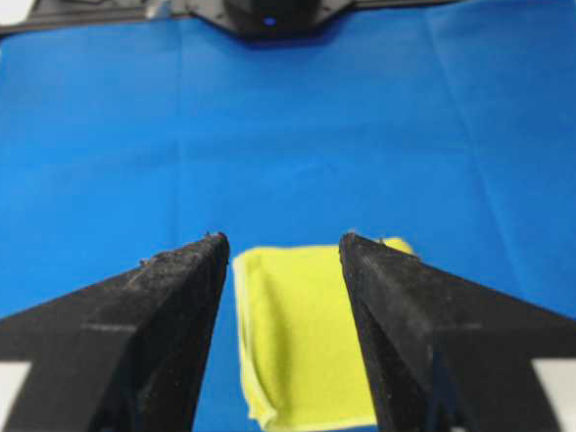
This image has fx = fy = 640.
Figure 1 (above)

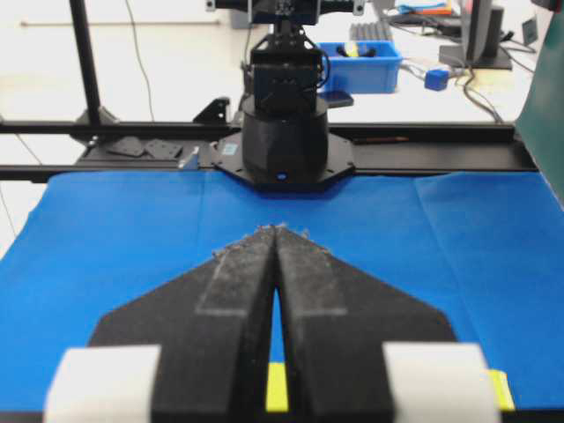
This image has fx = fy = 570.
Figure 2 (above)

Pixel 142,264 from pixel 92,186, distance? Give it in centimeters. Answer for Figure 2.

20.5 centimetres

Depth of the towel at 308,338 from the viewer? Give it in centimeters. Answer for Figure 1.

46.3 centimetres

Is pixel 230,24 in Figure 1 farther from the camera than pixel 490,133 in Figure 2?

no

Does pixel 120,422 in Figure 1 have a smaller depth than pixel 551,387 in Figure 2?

yes

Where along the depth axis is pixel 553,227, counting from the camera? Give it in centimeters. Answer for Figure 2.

70.7 centimetres

